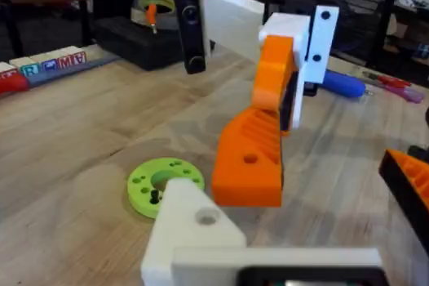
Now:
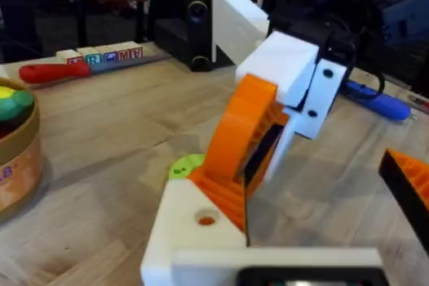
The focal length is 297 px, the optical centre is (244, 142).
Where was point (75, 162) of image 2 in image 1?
[21, 186]
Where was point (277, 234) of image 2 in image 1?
[248, 229]
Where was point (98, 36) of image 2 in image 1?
[39, 42]
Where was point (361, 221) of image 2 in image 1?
[329, 202]
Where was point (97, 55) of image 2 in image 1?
[34, 65]
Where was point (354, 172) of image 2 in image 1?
[318, 154]
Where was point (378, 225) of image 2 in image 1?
[346, 203]
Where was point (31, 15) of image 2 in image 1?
out of view
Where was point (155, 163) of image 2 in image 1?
[112, 175]
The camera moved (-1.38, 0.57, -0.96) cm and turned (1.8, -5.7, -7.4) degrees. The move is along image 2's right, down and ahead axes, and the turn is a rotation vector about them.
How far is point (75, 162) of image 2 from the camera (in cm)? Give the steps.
Match in image 1: (21, 186)
Lens distortion: small
With the camera's turn undone = (21, 186) rotated by (-1.8, 5.7, 7.4) degrees = (59, 167)
Parallax in x = 59 − 75 = -16 px
Pixels from centre = 59 − 244 = -185 px
Depth = (focal length × move right − pixels from centre × move ahead) ÷ parallax = (297 × (-1.38) − (-185) × (-0.96)) ÷ (-16) = (-409.86 − 177.6) ÷ (-16) = -587.46 ÷ (-16) = 36.7 cm
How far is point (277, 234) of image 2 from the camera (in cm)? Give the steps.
Match in image 1: (248, 229)
Lens distortion: small
With the camera's turn undone = (248, 229) rotated by (-1.8, 5.7, 7.4) degrees = (266, 241)
Parallax in x = 266 − 277 = -11 px
Pixels from centre = 266 − 244 = 22 px
Depth = (focal length × move right − pixels from centre × move ahead) ÷ parallax = (297 × (-1.38) − 22 × (-0.96)) ÷ (-11) = (-409.86 − (-21.12)) ÷ (-11) = -388.74 ÷ (-11) = 35.3 cm
